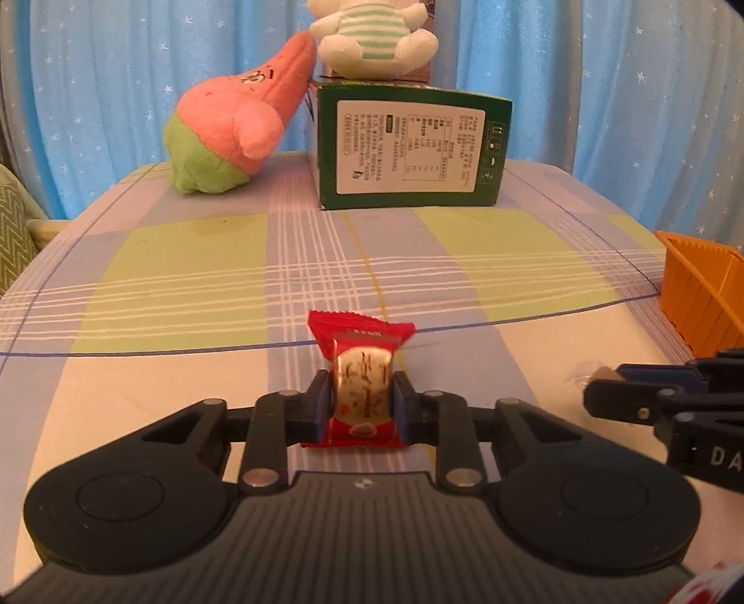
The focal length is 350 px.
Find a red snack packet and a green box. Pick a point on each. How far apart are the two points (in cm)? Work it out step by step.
Red snack packet: pixel (360, 344), depth ≈ 14.1 cm
Green box: pixel (383, 143), depth ≈ 31.4 cm
Gap across the image ≈ 16.7 cm
Depth gap = 31.4 − 14.1 = 17.3 cm
Straight-line distance = √(gap across the image² + depth gap²) = √(16.7² + 17.3²) = 24.0 cm
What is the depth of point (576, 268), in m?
0.287
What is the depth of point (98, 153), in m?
0.727
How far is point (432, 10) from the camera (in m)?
0.339
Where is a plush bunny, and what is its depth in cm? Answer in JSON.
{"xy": [368, 41], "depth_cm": 27.1}
